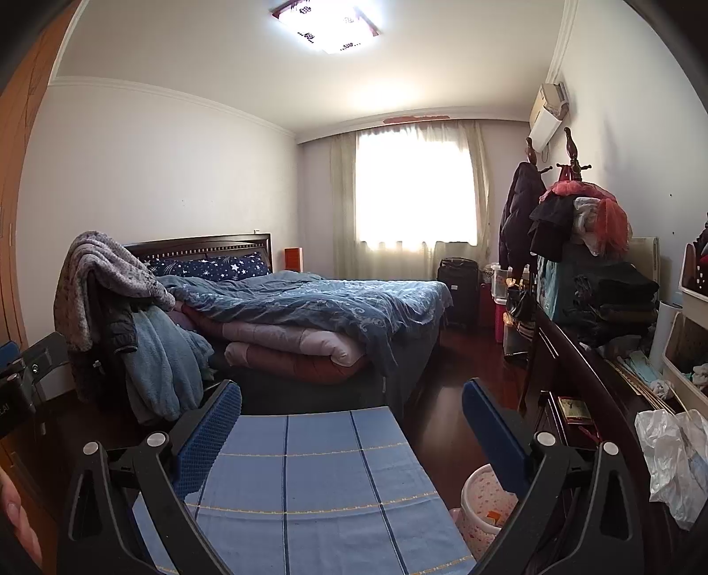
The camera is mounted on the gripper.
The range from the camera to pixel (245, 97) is 2.13 metres.
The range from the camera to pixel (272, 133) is 3.03 metres.
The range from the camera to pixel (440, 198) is 2.91 metres.
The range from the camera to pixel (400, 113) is 2.76 metres.
